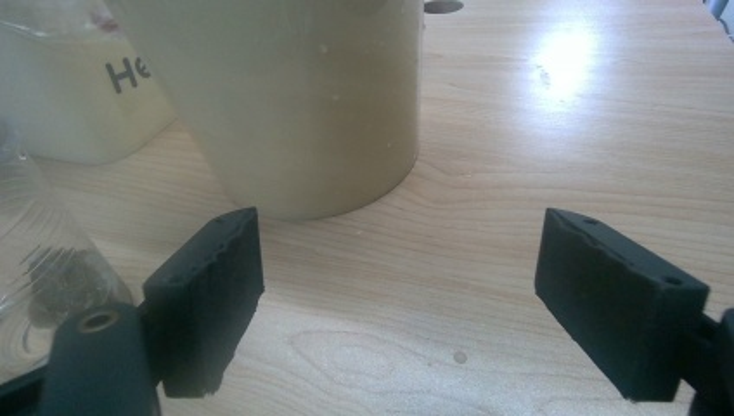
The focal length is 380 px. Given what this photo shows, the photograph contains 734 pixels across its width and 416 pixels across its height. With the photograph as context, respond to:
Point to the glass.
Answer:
[42, 260]

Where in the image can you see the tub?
[77, 96]

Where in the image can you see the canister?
[296, 104]

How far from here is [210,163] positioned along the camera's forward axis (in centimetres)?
19.7

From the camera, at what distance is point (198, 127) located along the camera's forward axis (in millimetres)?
171
